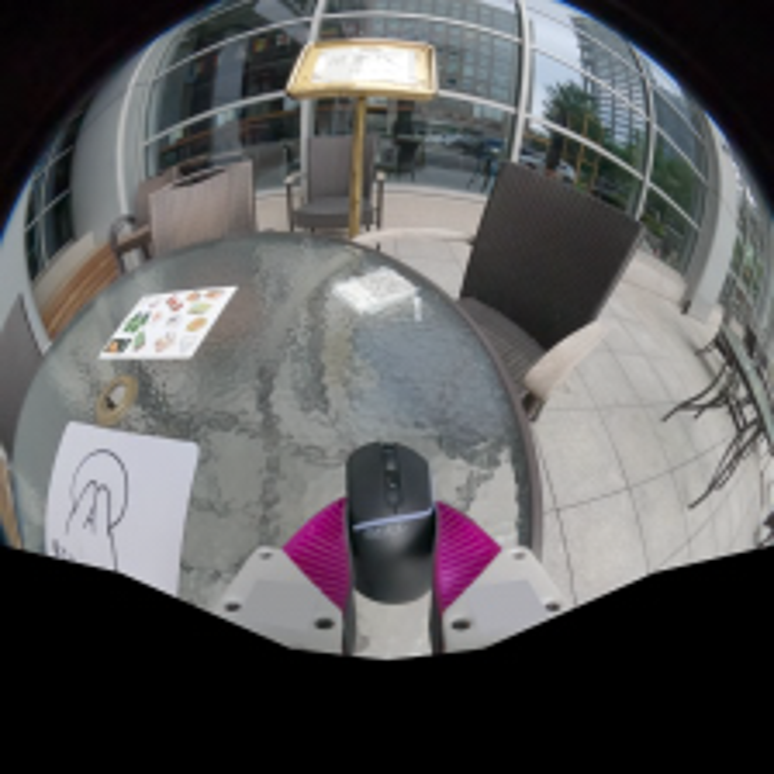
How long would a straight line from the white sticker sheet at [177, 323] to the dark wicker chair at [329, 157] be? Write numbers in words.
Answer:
Two hundred fifteen centimetres.
